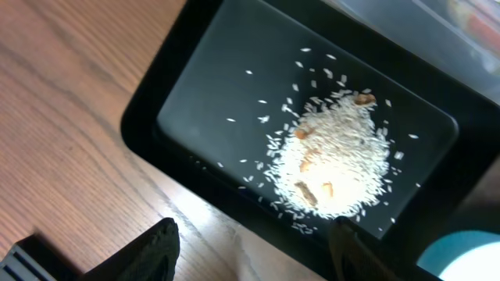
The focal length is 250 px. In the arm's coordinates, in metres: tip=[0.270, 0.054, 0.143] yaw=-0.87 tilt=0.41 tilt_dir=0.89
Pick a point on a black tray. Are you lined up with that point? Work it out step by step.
Black tray: pixel (177, 132)
Spot straight below the gripper: (263, 167)
Offset right in the picture ≈ -0.086 m
Offset up in the picture ≈ 0.033 m
Picture right, in the arm's axes = (cos(yaw), sin(yaw)) = (cos(-0.87), sin(-0.87)) = (0.645, -0.764)
Picture up, in the arm's axes = (-sin(yaw), cos(yaw)) = (0.764, 0.645)
Move = offset right · picture right + offset up · picture up = -0.086 · (0.645, -0.764) + 0.033 · (0.764, 0.645) = (-0.030, 0.087) m
New position = tip + move = (0.270, 0.054) + (-0.030, 0.087) = (0.240, 0.141) m
Length of the move = √((-0.030)² + 0.087²) = 0.092 m
Lined up (within 0.02 m)? 0.092 ≥ 0.02, so no
